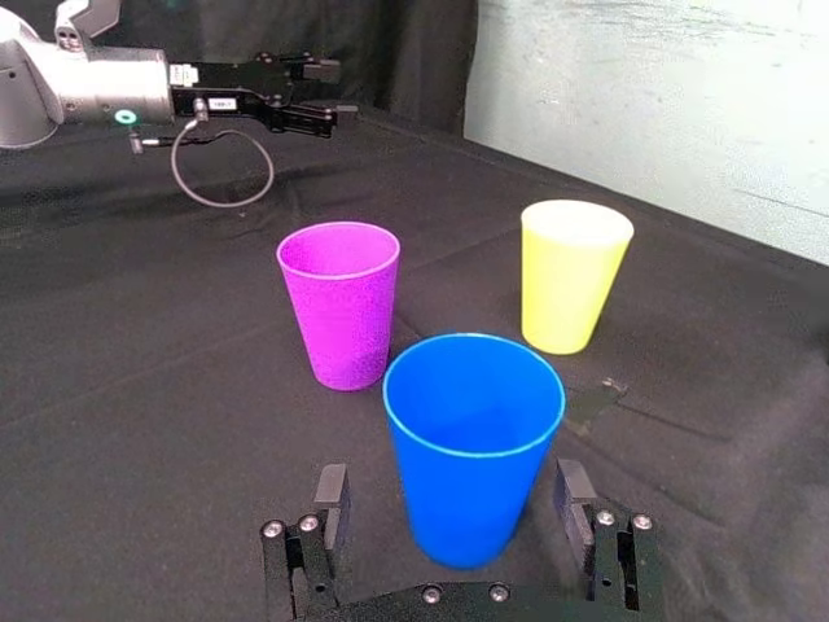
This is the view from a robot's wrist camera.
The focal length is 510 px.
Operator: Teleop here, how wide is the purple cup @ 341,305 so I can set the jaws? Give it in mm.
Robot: Probably around 55mm.
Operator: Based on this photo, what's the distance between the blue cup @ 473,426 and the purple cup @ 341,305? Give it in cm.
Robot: Straight line: 8.7cm.
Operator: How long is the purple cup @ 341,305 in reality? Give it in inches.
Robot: Maybe 3.8in.
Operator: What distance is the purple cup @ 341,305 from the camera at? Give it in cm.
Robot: It's 25.2cm away.
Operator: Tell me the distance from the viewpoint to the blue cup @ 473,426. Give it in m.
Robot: Roughly 0.230m.
